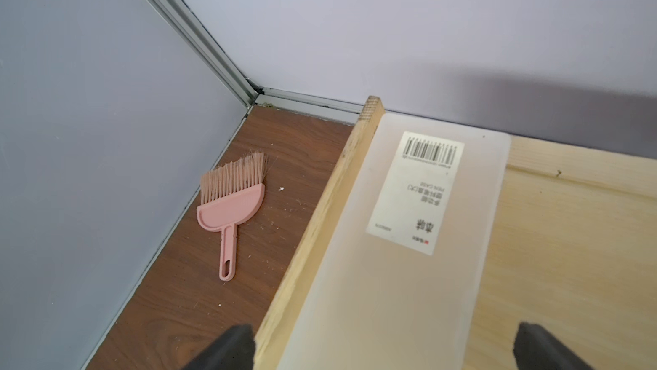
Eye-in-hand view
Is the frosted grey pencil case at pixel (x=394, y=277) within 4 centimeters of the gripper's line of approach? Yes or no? Yes
